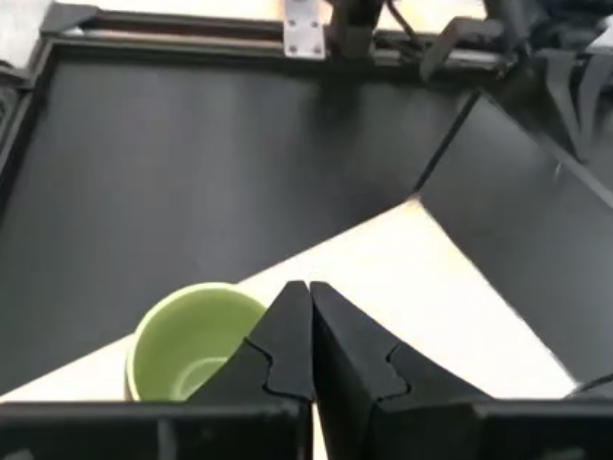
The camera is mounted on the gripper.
Need the camera-distance difference: the spot at pixel [38, 272] minus the green mug at [190, 348].
Answer: 0.107 metres
What's the distance to the spot at pixel [224, 258] from the camera position?
Answer: 0.433 metres
depth of the spot at pixel [376, 338]
Answer: 0.077 metres
What's the camera's distance to the spot at pixel [554, 272]?
Answer: 0.477 metres
